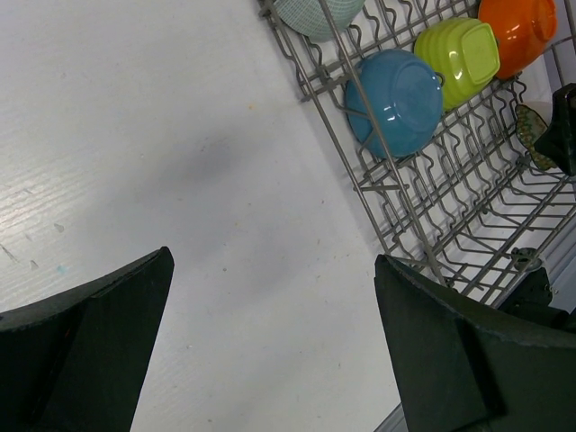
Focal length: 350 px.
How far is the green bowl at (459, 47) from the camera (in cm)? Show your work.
Real span ~ 9.0 cm
Edge pixels: (442, 21), (479, 90)
Apparent span = sqrt((479 - 442)**2 + (90 - 21)**2) = 78 px
Distance = focal length * real span / apparent span = 350 * 9.0 / 78 = 40.4 cm
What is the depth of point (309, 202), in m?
0.363
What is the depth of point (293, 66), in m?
0.344
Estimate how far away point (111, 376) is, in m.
0.100
